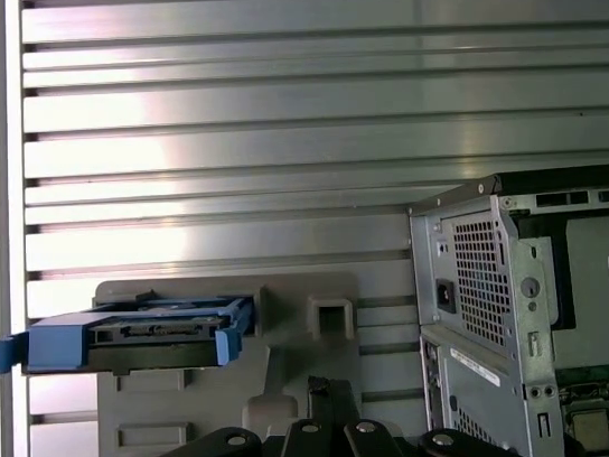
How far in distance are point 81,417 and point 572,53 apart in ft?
1.76

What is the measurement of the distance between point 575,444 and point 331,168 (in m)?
0.26

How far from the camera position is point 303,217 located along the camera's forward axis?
0.38 meters

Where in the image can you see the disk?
(129,336)

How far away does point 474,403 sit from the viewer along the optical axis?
0.885ft

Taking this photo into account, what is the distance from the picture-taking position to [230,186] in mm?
383

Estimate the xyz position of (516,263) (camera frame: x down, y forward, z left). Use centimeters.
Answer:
(1.7, 21.2, -10.2)

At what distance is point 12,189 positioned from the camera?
375 mm

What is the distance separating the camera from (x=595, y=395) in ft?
1.19

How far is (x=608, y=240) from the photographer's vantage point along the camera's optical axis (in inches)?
8.98

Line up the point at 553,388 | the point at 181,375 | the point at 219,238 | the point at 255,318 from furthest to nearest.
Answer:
the point at 219,238, the point at 181,375, the point at 255,318, the point at 553,388

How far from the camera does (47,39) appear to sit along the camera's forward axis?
0.38 metres

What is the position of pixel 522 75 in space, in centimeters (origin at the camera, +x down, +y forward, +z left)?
(-13.9, 39.7, -19.7)

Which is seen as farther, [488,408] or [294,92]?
[294,92]

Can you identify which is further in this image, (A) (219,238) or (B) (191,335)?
(A) (219,238)

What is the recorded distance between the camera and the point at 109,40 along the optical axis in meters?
0.39

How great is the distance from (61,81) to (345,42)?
0.25 m

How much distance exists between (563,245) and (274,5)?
31.3 cm
